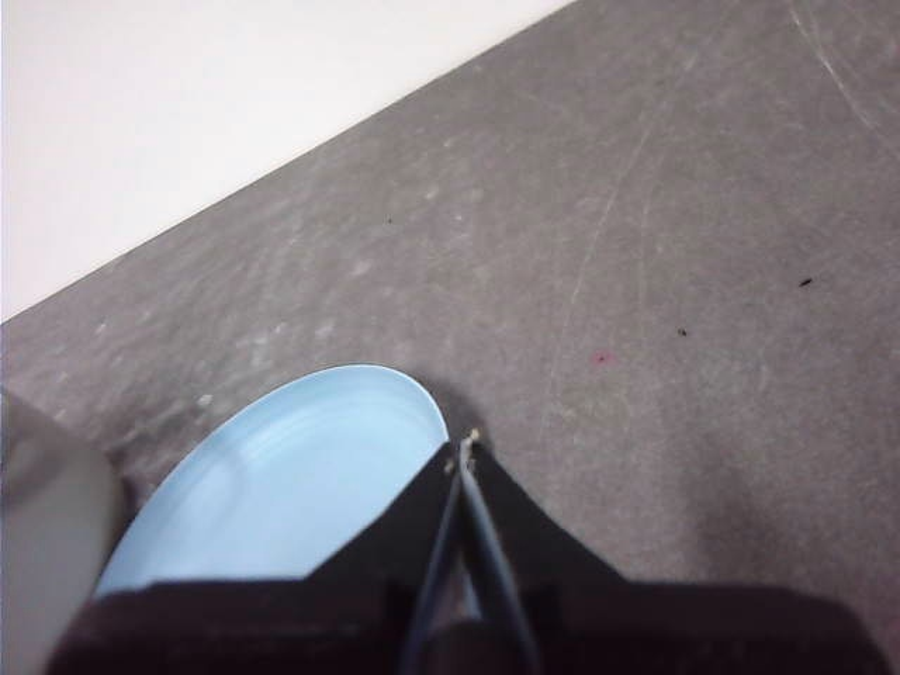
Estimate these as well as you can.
* **sideways and up-down TCP shift to the blue plate at pixel (307, 464):** left 0.08 m, then down 0.11 m
* **fingertips to the blue plate at pixel (307, 464) along approach axis:** 0.18 m
